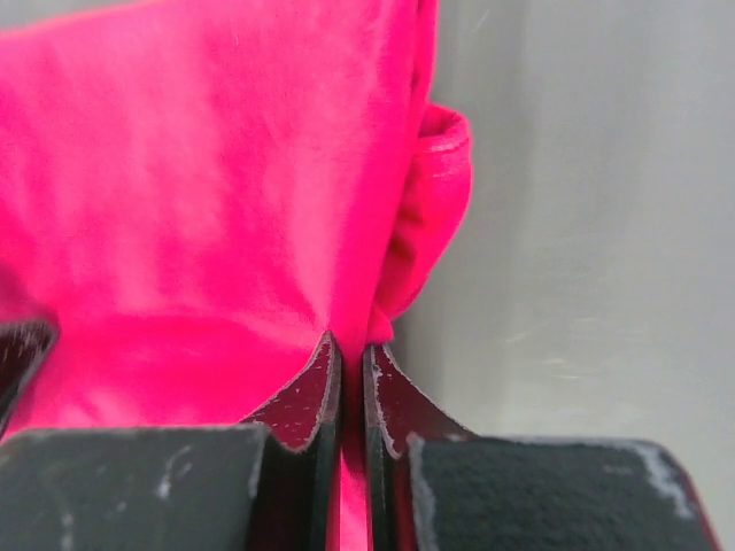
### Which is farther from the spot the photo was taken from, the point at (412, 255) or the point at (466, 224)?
point at (466, 224)

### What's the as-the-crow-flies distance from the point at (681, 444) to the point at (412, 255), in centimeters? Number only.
14.2

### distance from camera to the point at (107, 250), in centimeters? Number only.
19.7

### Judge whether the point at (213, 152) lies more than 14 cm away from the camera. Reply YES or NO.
YES

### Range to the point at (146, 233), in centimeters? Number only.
19.2

